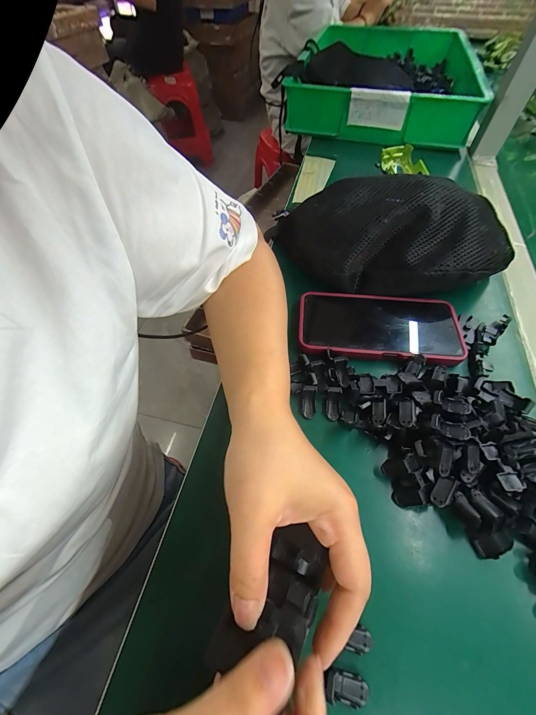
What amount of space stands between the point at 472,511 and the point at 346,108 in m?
0.651

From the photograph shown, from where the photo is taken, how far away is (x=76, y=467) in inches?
8.23

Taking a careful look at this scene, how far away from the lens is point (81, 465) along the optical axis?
0.695 feet

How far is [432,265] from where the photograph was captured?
0.305 m

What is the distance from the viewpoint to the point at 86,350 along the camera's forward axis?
0.618ft

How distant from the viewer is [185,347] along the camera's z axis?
121.2 cm

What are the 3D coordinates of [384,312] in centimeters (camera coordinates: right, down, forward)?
(13.9, -5.4, 35.2)

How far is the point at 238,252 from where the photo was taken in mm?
268

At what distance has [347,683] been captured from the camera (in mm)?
174

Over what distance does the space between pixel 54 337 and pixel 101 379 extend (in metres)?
0.041

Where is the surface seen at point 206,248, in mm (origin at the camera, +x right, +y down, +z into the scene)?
(-50, -87, 237)

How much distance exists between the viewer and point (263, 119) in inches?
80.26

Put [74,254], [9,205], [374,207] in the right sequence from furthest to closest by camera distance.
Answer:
[374,207]
[74,254]
[9,205]

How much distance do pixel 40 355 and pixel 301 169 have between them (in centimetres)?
51.6

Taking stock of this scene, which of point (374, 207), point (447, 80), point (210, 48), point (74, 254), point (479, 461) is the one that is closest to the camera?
point (74, 254)

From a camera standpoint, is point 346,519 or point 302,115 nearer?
point 346,519

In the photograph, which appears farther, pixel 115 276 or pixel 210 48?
pixel 210 48

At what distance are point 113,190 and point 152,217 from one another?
28 mm

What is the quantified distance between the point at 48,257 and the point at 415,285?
0.325 m

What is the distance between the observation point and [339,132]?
0.569m

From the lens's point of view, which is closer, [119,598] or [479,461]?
[479,461]

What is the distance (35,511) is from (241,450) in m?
0.155

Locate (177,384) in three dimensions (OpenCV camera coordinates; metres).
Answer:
(-0.336, 0.100, 1.085)
